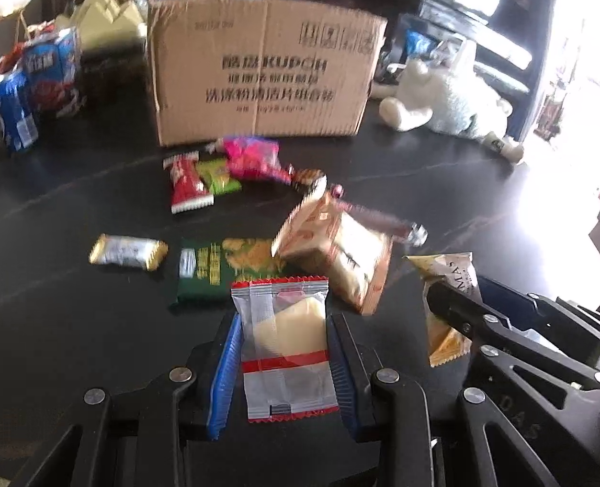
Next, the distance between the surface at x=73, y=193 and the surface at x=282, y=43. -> 9.7 in
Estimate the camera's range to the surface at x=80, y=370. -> 5.2 in from the camera.
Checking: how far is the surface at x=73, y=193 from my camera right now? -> It's about 8.6 in away.
